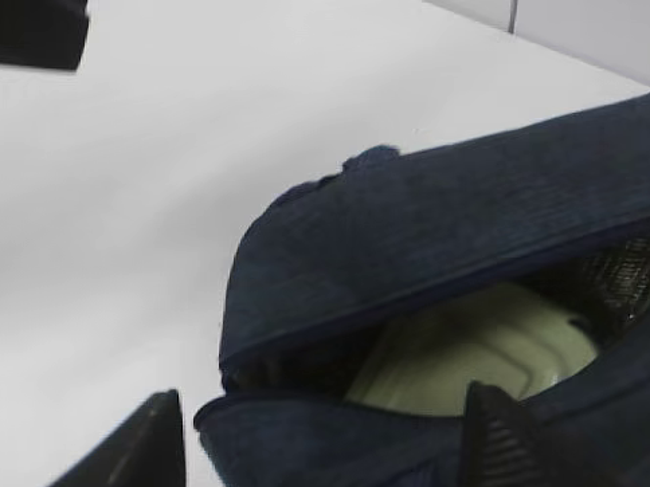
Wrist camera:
How far is the lunch box seen at x=474, y=350 laterally from where the fingertips are? (Unit: mm)
59 mm right or so.
What's the forward offset of the lunch box seen at x=474, y=350 from the fingertips along the tool axis? (Unit: mm)
115 mm more.
